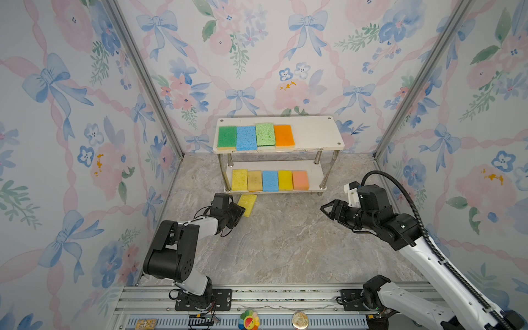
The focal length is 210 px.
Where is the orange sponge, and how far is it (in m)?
(284, 138), 0.778 m
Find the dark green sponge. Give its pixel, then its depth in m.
(227, 138), 0.770 m
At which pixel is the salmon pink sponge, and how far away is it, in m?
(300, 179), 1.012 m
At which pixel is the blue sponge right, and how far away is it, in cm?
(270, 178), 101.9 cm
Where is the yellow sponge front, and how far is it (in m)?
(285, 182), 1.001 m
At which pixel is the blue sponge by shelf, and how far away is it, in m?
(246, 138), 0.782 m
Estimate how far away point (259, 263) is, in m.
0.845
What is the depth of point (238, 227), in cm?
94.4
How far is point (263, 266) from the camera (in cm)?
83.4
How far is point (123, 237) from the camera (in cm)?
77.0
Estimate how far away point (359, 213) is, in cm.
59.6
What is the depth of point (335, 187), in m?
1.083
